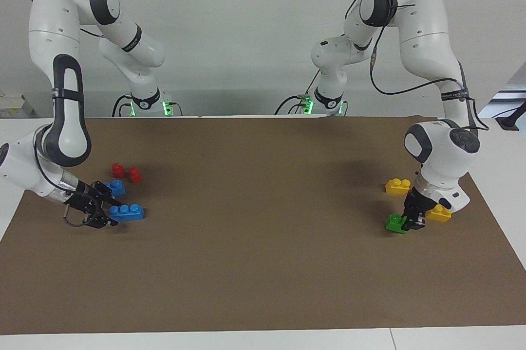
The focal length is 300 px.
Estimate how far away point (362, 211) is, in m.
0.992
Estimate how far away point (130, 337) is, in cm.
77.0
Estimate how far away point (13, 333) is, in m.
0.770
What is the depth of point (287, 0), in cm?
148.3
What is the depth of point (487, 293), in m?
0.855
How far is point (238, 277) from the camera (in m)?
0.865
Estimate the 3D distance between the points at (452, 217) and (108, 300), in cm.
108.8
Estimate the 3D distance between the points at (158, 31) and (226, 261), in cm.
128.7
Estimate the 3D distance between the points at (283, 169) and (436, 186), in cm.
48.0
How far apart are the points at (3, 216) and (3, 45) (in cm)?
114.9
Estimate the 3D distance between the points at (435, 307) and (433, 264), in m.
0.128
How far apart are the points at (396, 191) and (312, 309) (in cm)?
50.8
